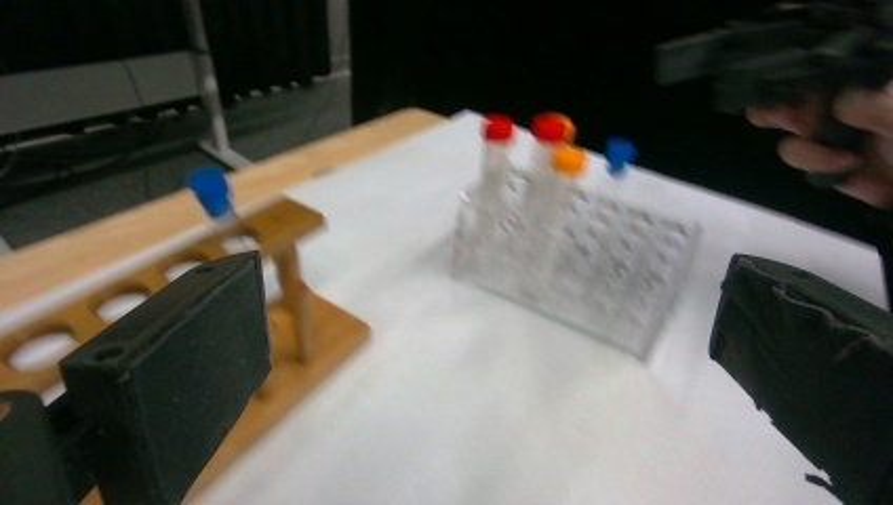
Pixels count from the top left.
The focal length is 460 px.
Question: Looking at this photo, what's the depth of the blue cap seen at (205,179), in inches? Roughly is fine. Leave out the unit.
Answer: 8

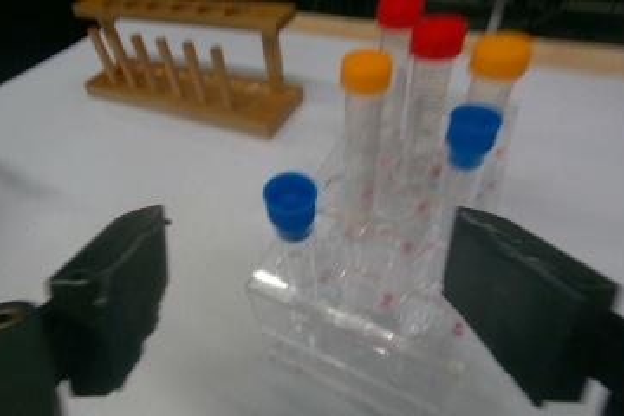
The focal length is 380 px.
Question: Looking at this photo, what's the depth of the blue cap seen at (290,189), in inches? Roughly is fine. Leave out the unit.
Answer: 5

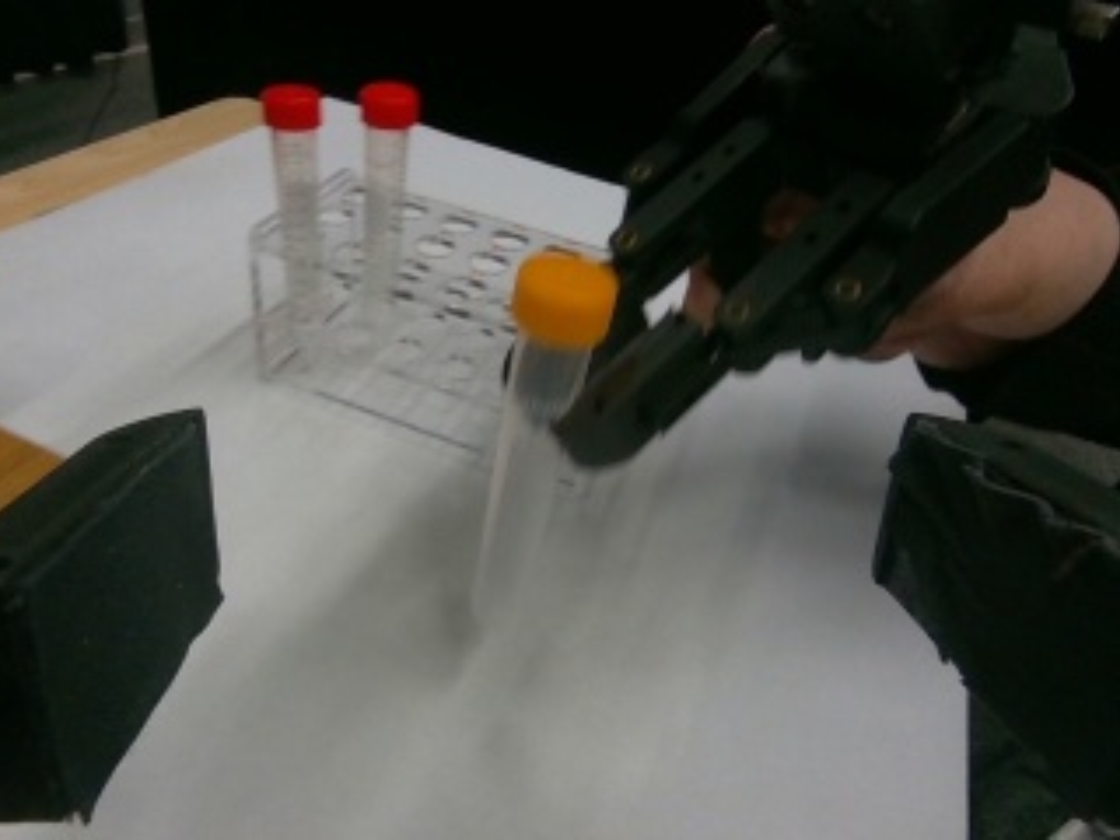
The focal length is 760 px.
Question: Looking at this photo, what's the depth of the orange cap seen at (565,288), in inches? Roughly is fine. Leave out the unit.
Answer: 6

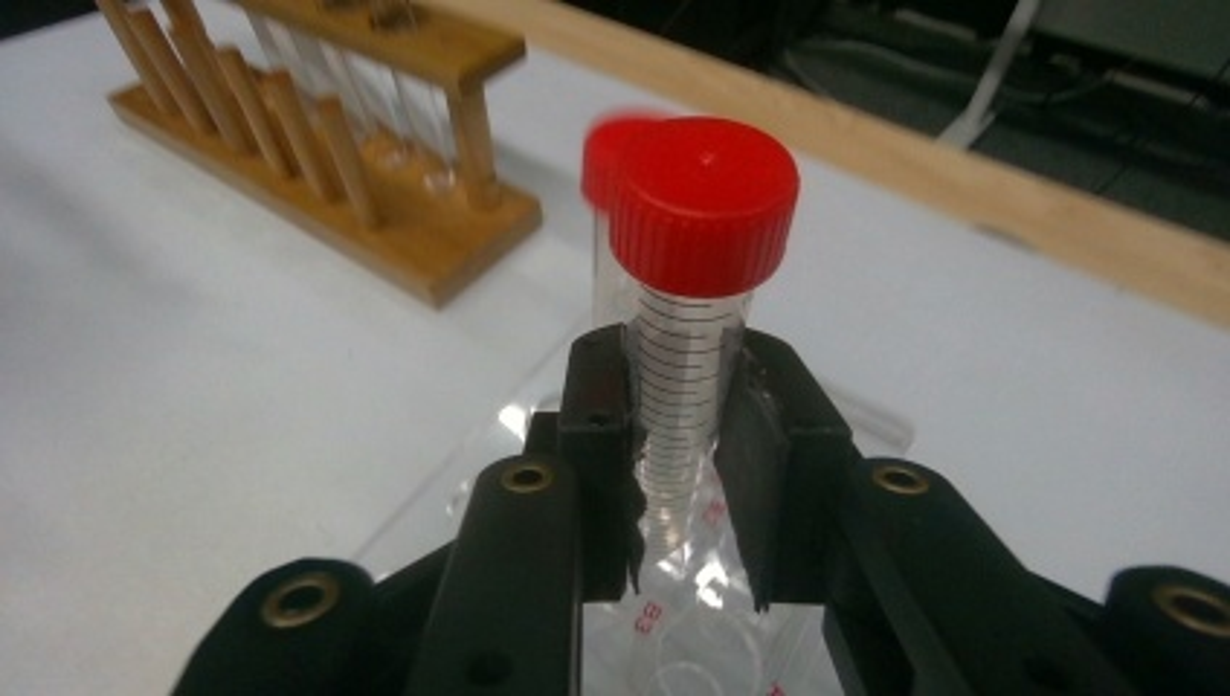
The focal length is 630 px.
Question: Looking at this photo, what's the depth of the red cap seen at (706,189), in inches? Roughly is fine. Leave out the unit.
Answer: 2

